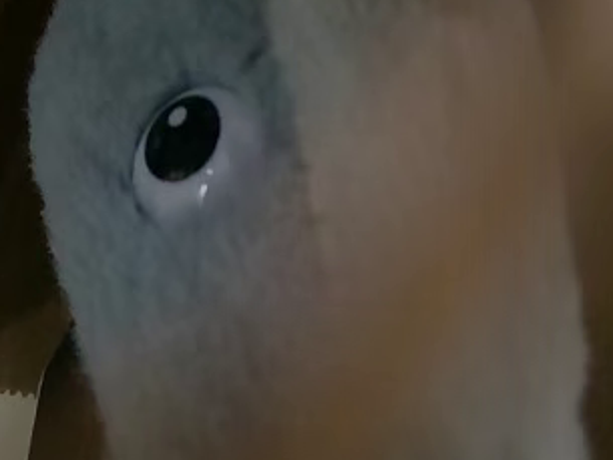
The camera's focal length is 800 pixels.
Q: From where this photo was taken, how far away is point (354, 117) (cm)?
A: 5.1 cm
Q: Could you estimate how far the pale grey-blue plush toy located at (298, 234) is from the camera (cm)?
A: 5.0 cm
Q: If I'm looking through this camera, how far away is point (437, 262) (cm)?
A: 5.1 cm
Q: Say the depth of point (216, 456). Report lengths in cm.
A: 5.0 cm
Q: From where this photo was taken, how far away is point (593, 169) (cm)?
A: 7.0 cm
Q: Estimate how far the pale grey-blue plush toy located at (298, 234) lies from point (429, 240) in the physical scene. Report lengths in cm.
A: 0.8 cm
